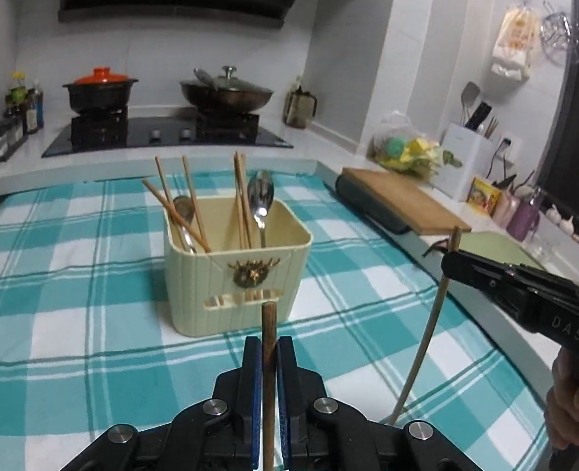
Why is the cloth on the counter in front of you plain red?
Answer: It isn't; it's teal with white stripes.
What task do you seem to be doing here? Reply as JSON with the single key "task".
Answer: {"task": "putting wooden sticks into a utensil holder"}
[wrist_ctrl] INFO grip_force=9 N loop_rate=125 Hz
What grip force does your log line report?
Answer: The log line reports a grip force of 9 N.
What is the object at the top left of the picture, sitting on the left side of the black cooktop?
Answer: It is a dark cooking pot with a lid.
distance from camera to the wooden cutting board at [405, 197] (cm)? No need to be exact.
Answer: 72 cm
